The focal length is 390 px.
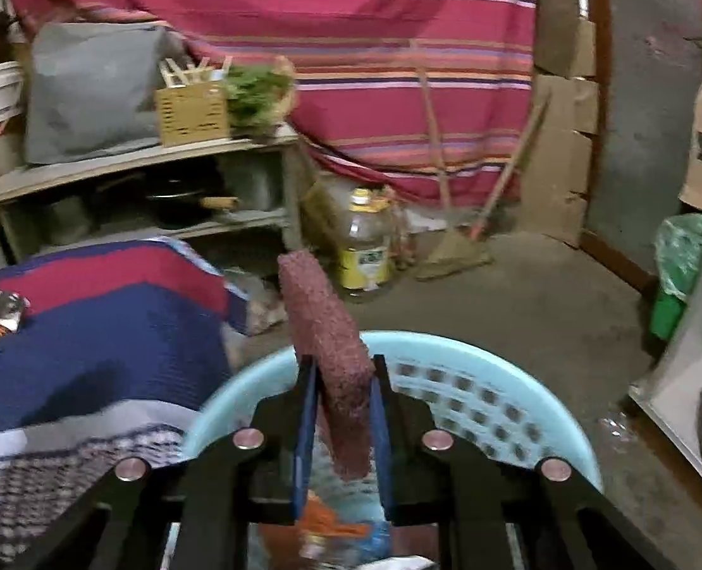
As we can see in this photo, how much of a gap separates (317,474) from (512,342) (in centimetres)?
84.3

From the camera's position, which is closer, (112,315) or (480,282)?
(112,315)

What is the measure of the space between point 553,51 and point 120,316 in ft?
5.315

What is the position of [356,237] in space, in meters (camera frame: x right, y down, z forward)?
(0.016, -0.137, 1.118)

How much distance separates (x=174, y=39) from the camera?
2.361ft

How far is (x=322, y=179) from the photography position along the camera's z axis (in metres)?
1.154

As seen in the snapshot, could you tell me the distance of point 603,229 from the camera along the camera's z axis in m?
1.295

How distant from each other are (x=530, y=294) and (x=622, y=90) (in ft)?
2.735

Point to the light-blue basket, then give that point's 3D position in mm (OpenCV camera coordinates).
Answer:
(489,368), at (102, 62, 271)

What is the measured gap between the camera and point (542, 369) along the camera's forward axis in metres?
0.929

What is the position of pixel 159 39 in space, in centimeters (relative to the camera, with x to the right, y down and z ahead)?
(-41.6, -52.9, 64.7)

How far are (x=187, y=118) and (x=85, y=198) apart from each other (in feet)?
1.196

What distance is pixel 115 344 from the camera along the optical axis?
11.51 inches

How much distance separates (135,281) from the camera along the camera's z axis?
376 mm

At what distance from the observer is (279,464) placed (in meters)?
0.073

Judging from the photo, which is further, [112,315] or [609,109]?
[609,109]

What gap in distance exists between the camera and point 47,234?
78.1 centimetres

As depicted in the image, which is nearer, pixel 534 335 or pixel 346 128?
pixel 534 335
